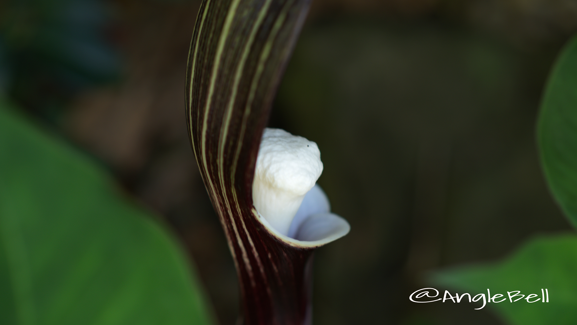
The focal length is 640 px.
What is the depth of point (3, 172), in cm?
25.3
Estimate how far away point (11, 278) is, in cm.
25.0
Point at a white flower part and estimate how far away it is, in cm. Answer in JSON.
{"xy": [284, 176], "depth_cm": 17.0}
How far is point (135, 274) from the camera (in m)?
0.255
